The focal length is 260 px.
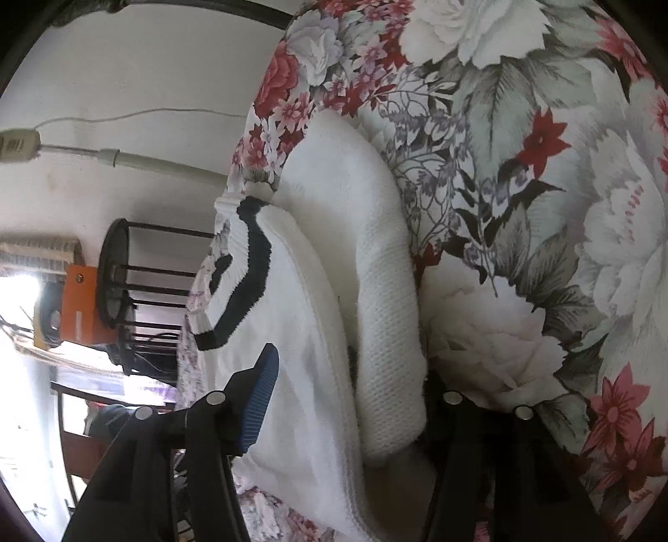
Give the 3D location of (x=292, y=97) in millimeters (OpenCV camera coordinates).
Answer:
(-29, -130, 143)

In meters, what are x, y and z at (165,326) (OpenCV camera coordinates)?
(-0.625, 0.164, 0.792)

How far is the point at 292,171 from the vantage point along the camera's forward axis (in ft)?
0.493

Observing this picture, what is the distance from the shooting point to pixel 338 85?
0.117 metres

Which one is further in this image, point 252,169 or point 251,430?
point 252,169

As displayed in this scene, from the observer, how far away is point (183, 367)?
543 mm

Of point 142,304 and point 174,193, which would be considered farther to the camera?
point 142,304

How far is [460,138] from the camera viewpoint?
0.068m

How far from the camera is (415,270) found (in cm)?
8.8

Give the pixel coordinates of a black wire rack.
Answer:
[138, 300]

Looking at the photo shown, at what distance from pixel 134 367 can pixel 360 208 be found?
158.3 cm

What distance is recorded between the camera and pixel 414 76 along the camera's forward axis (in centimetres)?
8.0

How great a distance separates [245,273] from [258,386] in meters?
0.139

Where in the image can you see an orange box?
(77, 309)

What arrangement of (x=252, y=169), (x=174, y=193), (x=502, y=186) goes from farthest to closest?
(x=174, y=193)
(x=252, y=169)
(x=502, y=186)

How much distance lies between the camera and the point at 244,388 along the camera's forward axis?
0.268 feet

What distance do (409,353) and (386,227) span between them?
0.044 m

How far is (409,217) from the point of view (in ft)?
0.298

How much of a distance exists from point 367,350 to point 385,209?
5.0 centimetres
